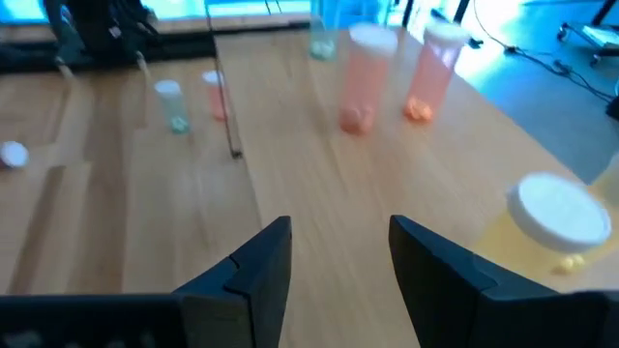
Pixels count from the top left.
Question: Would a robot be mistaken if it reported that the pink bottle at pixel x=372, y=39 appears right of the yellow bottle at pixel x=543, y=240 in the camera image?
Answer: Yes.

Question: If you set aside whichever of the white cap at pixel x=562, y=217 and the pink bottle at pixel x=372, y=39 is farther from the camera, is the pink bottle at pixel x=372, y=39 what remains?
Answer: No.

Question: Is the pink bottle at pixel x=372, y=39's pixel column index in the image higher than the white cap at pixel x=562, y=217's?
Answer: No.

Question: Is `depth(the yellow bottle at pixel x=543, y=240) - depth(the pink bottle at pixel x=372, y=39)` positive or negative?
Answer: Negative.

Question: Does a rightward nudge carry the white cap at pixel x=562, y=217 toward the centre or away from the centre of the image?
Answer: Away from the centre.

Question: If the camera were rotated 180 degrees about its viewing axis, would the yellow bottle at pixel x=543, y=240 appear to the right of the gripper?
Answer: No.

